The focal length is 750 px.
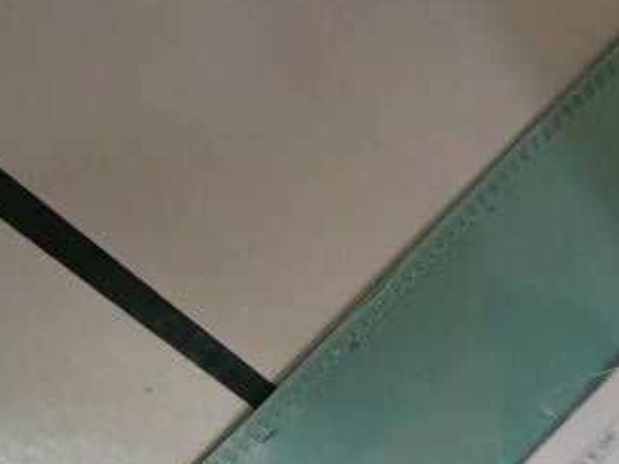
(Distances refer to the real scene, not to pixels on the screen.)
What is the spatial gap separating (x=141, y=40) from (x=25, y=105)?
13mm

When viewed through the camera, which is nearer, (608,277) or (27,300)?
(27,300)

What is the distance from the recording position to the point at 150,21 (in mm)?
80

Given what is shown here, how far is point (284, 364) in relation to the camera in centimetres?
9.6

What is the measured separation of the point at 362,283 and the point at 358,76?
0.084 ft

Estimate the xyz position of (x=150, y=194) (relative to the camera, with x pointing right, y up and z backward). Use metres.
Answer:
(-0.017, 0.004, -0.085)

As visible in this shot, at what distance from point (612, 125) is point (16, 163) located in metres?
0.07

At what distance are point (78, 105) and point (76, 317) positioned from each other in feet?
0.08

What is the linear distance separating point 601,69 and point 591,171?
0.55 inches

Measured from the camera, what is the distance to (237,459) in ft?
0.32

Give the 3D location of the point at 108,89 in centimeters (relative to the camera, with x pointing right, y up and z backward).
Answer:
(-2.0, 1.4, -8.1)

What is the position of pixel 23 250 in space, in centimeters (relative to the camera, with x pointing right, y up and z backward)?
(-3.0, -0.2, -8.3)

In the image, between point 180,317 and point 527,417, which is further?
point 527,417

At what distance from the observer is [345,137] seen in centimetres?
9.0

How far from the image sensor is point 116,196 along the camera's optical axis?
0.276ft

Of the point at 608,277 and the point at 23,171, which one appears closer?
the point at 23,171

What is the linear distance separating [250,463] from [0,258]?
0.132 feet

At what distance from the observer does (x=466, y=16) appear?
0.09 metres

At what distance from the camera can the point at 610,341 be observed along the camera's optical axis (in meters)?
0.11

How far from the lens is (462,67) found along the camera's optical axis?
9.2 centimetres

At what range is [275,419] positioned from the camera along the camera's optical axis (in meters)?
0.10
